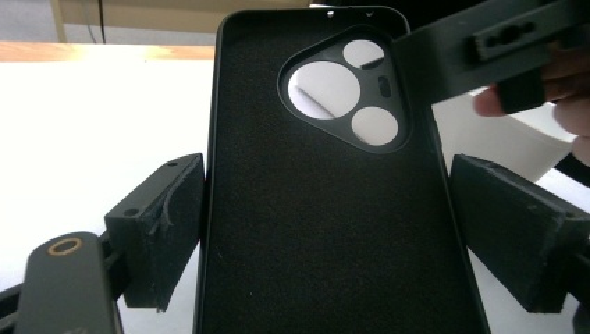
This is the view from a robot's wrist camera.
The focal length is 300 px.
**What depth does the camera see pixel (159, 164) at, in mm? Just the number.**
224

**Report the depth value at pixel (306, 14). Give it in mm. Just the number.**
121

**Tell me the distance from the camera to pixel (455, 123). Give it in mm. Just the number.**
238

**What is the distance between the camera and pixel (182, 284), in mm? Just the number.**
159

**What's the camera's distance to pixel (554, 155), in mm? Just the number.**
199

